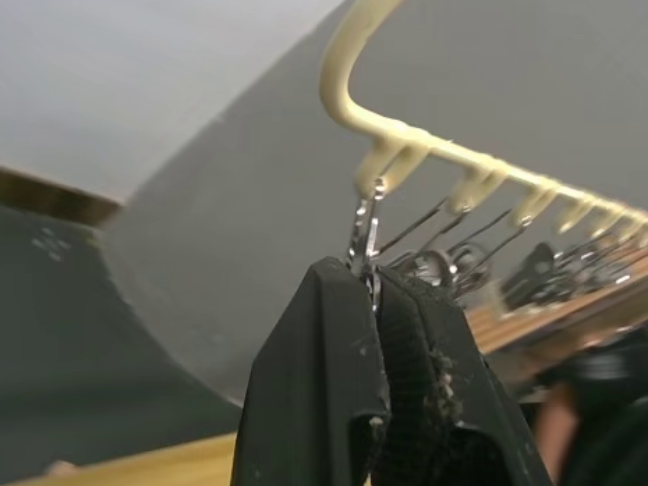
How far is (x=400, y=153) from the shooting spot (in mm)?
118

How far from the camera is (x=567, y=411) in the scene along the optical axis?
3.078 ft

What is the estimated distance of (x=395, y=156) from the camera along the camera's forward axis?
0.116m

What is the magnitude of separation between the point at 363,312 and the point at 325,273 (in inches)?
0.40

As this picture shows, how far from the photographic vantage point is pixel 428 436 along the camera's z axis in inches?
2.53

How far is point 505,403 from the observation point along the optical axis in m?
0.068

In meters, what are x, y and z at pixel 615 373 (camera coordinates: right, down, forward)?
(0.493, 0.223, 0.933)

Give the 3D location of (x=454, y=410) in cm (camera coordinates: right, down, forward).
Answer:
(1.5, 1.9, 6.3)

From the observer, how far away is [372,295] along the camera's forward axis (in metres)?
0.086

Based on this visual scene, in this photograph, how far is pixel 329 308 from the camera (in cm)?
7.3

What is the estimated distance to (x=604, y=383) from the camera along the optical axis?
3.060ft

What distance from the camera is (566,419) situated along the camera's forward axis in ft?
3.074

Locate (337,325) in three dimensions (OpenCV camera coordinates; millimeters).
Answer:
(2, 11, 71)
